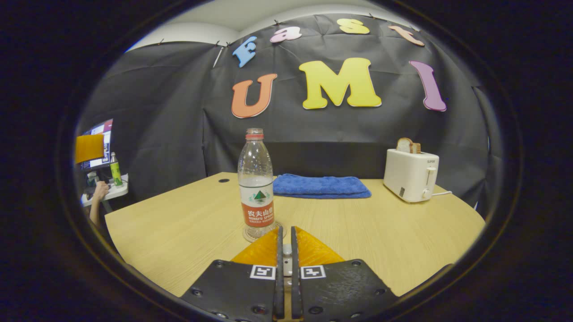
Tell me the distance from the viewpoint to the wooden table seen at (179, 232). Answer in centimeters. Number only.
=> 25.1
Tell me the distance from the viewpoint to the spot at pixel (213, 163). Answer in centimeters. Number only.
=> 95.1
Tell me the distance from the viewpoint to the spot at pixel (177, 83). Answer in centimeters. Number only.
=> 72.8
